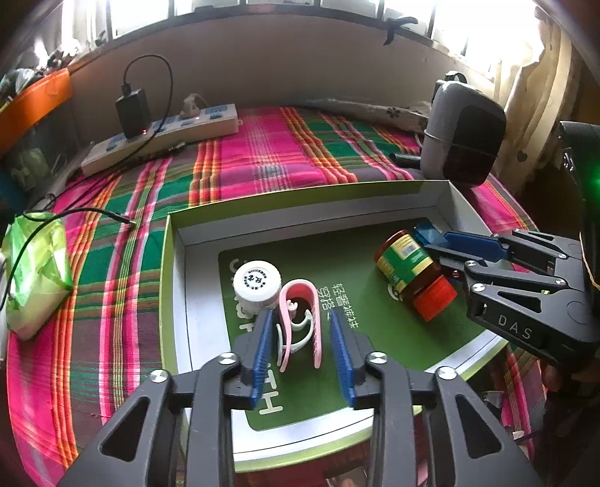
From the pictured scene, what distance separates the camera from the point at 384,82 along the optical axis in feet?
1.243

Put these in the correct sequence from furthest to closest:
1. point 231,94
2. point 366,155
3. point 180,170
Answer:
point 231,94
point 366,155
point 180,170

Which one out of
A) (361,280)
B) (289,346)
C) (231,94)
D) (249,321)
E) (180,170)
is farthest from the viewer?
(231,94)

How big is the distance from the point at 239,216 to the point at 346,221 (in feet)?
0.274

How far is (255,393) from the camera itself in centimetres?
6.6

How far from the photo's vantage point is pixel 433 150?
20.6cm

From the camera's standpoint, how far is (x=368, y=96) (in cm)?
40.1

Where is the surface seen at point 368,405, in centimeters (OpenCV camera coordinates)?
(2.3, 5.1, 6.3)

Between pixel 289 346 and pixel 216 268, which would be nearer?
pixel 289 346

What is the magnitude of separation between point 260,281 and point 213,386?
69 millimetres

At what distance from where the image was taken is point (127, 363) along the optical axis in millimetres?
105

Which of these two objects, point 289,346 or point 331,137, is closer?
point 289,346

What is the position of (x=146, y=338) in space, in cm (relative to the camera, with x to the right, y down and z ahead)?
(-9.7, 5.3, 11.7)

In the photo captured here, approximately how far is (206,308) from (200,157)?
0.190 metres

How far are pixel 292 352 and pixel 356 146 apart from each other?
26.6cm

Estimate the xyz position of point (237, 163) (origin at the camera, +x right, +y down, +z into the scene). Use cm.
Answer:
(-6.7, -9.9, 23.1)

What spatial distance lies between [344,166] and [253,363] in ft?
0.735

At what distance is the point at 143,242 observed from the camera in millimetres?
158

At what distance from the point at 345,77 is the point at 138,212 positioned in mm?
447

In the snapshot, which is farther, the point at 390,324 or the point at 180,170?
the point at 180,170

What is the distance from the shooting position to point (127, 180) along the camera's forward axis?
21.4 cm

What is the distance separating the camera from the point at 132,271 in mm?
143

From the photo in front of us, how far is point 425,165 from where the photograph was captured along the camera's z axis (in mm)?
226
